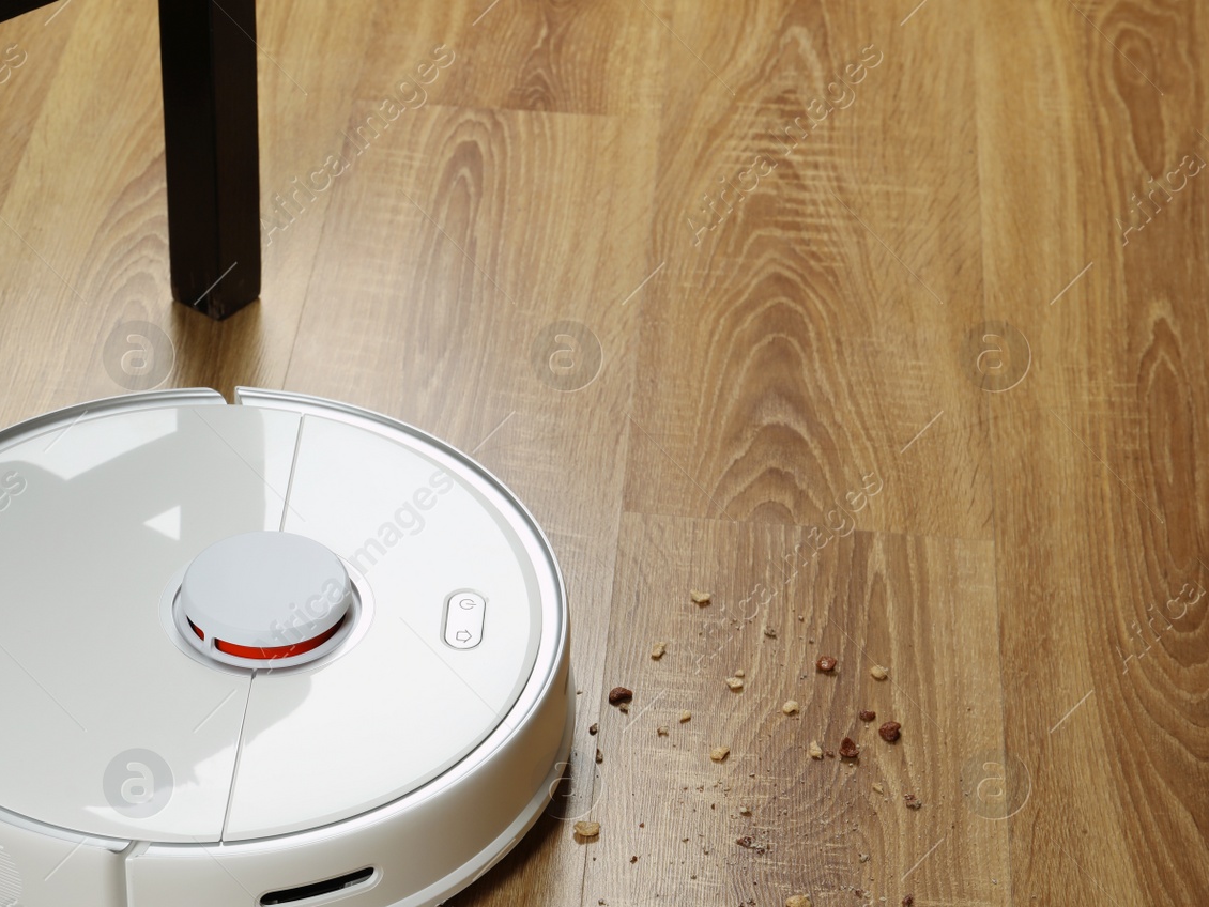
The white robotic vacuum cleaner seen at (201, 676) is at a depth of 122 cm.
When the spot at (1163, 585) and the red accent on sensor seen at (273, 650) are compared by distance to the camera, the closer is the red accent on sensor seen at (273, 650).
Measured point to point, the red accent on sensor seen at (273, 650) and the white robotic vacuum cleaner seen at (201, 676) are 4 cm apart.
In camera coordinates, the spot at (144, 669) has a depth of 122 cm.
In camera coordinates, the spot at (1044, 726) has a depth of 134 cm.
